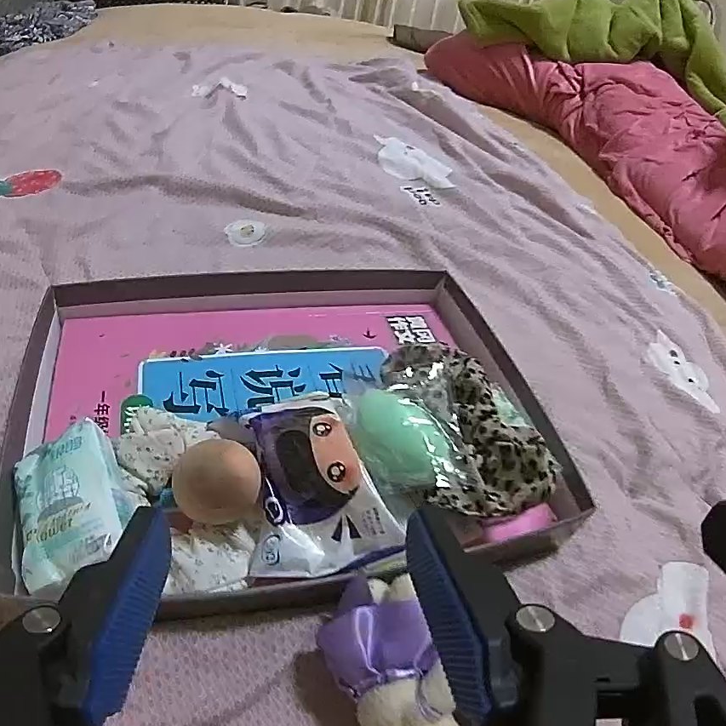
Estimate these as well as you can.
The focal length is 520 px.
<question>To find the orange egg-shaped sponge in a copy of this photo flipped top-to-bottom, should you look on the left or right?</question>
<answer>left</answer>
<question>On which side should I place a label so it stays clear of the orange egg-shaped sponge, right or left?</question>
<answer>right</answer>
